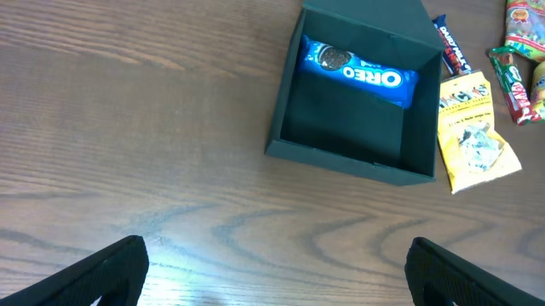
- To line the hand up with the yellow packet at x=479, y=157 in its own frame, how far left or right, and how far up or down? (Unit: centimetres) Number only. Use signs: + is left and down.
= (-29.7, 10.7)
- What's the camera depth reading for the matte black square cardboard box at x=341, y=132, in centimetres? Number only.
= 40.2
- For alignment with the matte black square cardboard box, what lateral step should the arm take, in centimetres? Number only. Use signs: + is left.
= -9.8
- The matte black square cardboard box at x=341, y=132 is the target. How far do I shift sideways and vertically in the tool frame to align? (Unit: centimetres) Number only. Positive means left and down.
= (-9.8, 7.7)
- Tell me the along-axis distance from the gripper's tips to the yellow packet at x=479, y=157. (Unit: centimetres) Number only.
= 28.2
